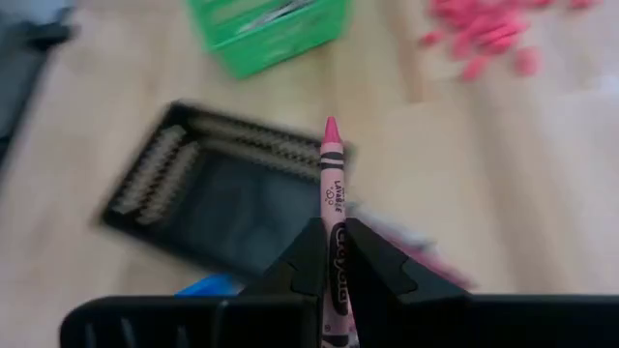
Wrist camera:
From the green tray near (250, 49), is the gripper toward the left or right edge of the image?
right

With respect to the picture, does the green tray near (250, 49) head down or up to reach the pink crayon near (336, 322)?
down

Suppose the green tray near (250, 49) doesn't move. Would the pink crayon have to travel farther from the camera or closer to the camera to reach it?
farther

